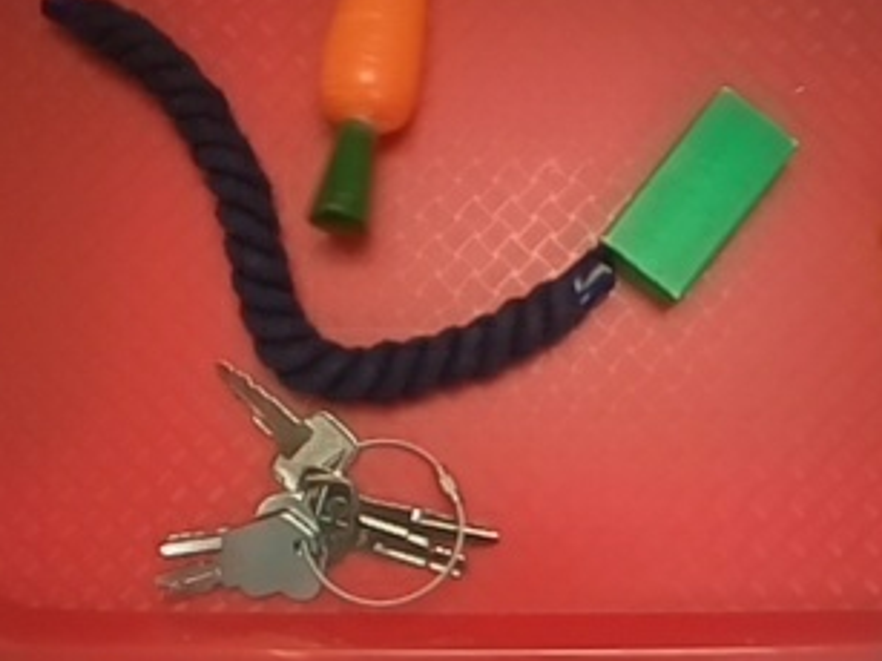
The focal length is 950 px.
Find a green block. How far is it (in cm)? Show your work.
Location: (702, 196)
Opposite edges: (636, 275), (763, 115)
Apparent size = sqrt((763 - 636)**2 + (275 - 115)**2) = 204 px
Real size ~ 6.2 cm
Distance = focal length * real size / apparent size = 950 * 6.2 / 204 = 28.9 cm
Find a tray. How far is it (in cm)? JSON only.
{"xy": [532, 630], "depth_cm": 27.3}
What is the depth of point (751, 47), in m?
0.29
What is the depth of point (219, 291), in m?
0.28
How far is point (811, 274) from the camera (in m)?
0.29
